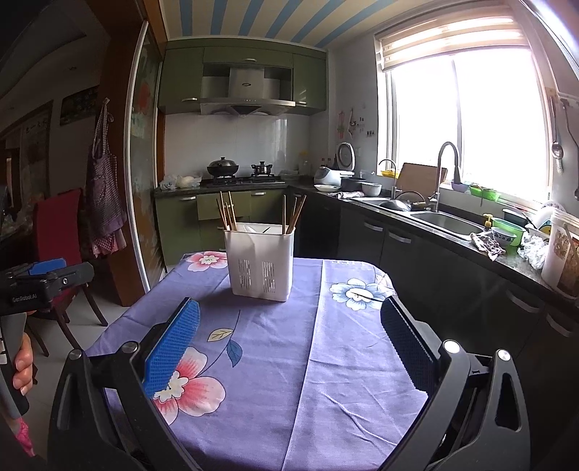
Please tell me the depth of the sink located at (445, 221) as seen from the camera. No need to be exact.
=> Around 102 centimeters.
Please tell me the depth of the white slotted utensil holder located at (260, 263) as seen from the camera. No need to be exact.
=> Around 45 centimeters.
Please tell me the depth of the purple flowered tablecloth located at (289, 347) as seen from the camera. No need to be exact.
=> Around 35 centimeters.
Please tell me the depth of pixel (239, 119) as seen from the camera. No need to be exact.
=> Around 222 centimeters.
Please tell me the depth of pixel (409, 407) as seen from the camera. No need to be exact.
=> Around 21 centimeters.
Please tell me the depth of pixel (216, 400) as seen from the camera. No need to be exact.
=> Around 24 centimeters.
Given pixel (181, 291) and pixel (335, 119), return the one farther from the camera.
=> Pixel (335, 119).
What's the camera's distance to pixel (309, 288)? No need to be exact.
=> Around 53 centimeters.
